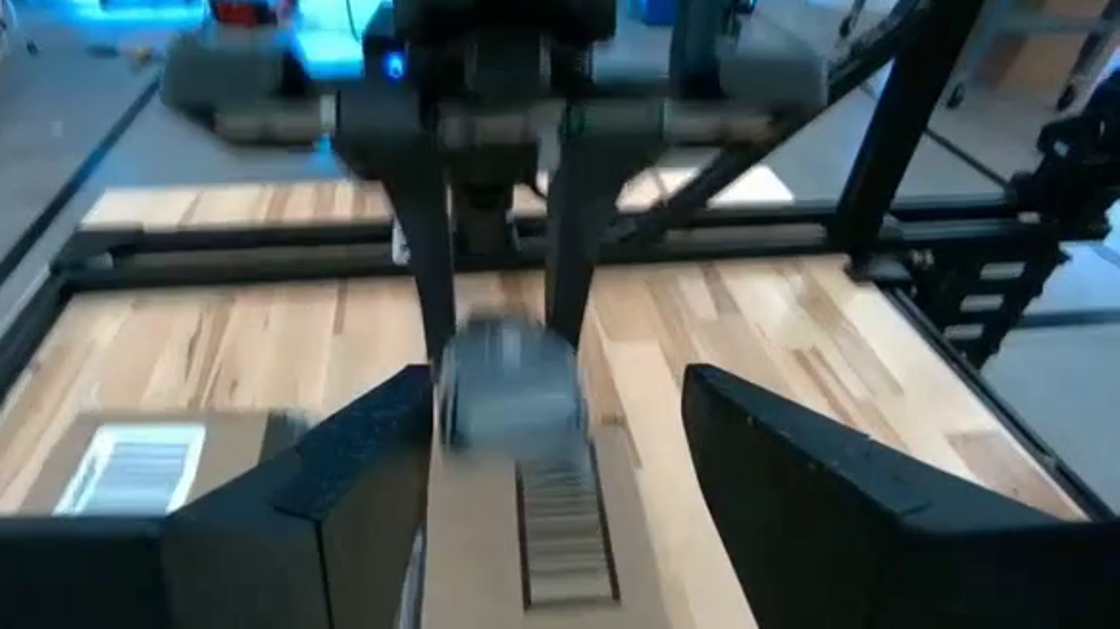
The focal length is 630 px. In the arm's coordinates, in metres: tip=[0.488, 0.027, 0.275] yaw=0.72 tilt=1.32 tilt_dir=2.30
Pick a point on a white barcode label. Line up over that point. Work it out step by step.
White barcode label: at (566, 535)
Where the gripper would land: (565, 423)
Offset right in the image ≈ 0.011 m
Offset up in the image ≈ 0.078 m (as if seen from straight overhead; perspective puts the point's pixel below the landing spot)
Image right, in the arm's axes = (cos(yaw), sin(yaw)) = (cos(0.72), sin(0.72)) = (0.752, 0.659)
Image up, in the arm's axes = (-sin(yaw), cos(yaw)) = (-0.659, 0.752)
Move = offset right × image right + offset up × image up = 0.011 × (0.752, 0.659) + 0.078 × (-0.659, 0.752) = (-0.043, 0.066) m
Target = tip + move = (0.488, 0.027) + (-0.043, 0.066) = (0.445, 0.093) m
Distance to move = √((-0.043)² + 0.066²) = 0.079 m
Lined up before moving (within 0.02 m)? 0.079 ≥ 0.02, so no
